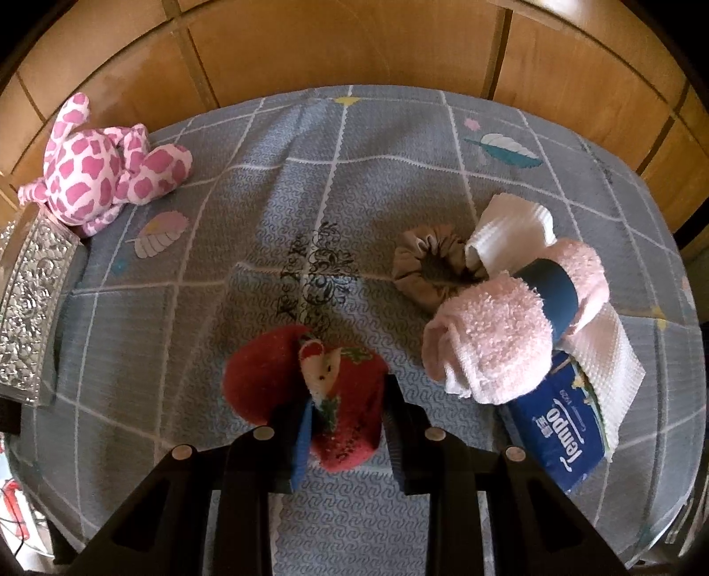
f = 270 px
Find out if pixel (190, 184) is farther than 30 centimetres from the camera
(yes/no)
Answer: no
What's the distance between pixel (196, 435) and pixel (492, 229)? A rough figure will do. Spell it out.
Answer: twenty centimetres
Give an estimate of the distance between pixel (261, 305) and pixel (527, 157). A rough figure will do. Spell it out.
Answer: twenty-seven centimetres
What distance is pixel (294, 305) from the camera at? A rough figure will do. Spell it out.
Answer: fifteen centimetres
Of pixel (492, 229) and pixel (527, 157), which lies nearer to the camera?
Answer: pixel (492, 229)
